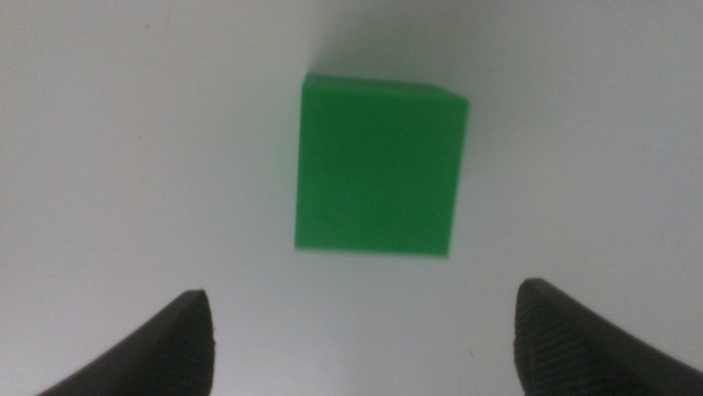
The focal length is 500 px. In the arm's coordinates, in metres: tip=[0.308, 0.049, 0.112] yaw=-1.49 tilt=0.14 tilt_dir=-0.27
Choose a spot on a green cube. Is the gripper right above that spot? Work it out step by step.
Green cube: at (381, 127)
Going straight down, the gripper lands at: (362, 266)
Error right in the picture: about 0.007 m
Error up in the picture: about 0.042 m
Picture right, in the arm's axes = (cos(yaw), sin(yaw)) = (cos(-1.49), sin(-1.49)) = (0.081, -0.997)
Picture up, in the arm's axes = (-sin(yaw), cos(yaw)) = (0.997, 0.081)
Move = error right * picture right + error up * picture up = 0.007 * (0.081, -0.997) + 0.042 * (0.997, 0.081) = (0.042, -0.004) m
Target = tip + move = (0.308, 0.049) + (0.042, -0.004) = (0.350, 0.045) m
Distance to move = sqrt(0.042^2 + (-0.004)^2) = 0.042 m
Lined up (within 0.02 m)? 0.042 >= 0.02, so no
